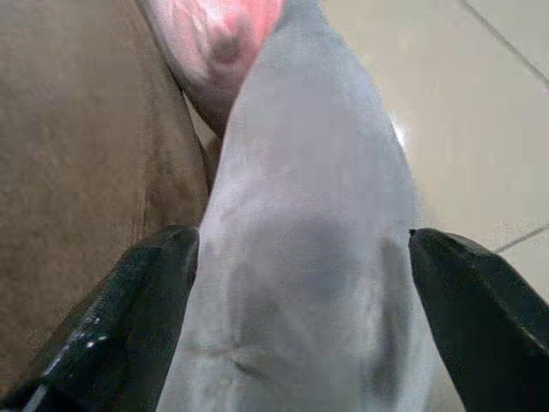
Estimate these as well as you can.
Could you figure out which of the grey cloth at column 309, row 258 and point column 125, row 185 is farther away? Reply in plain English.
Of the grey cloth at column 309, row 258 and point column 125, row 185, the one farther from the camera is point column 125, row 185.

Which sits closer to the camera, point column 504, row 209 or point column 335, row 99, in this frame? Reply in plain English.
When point column 504, row 209 and point column 335, row 99 are compared by distance to the camera, the closer is point column 335, row 99.

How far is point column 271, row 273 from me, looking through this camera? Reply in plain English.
Relative to the camera, point column 271, row 273 sits at a depth of 4.4 in.

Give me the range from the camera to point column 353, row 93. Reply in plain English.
From the viewpoint of this photo, point column 353, row 93 is 6.1 in away.

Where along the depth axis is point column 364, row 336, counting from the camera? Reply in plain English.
The depth of point column 364, row 336 is 4.1 in.

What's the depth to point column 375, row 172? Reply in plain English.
The picture puts point column 375, row 172 at a depth of 5.2 in.

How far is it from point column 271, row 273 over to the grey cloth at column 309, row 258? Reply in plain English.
The grey cloth at column 309, row 258 lies at a distance from point column 271, row 273 of about 0.5 in.

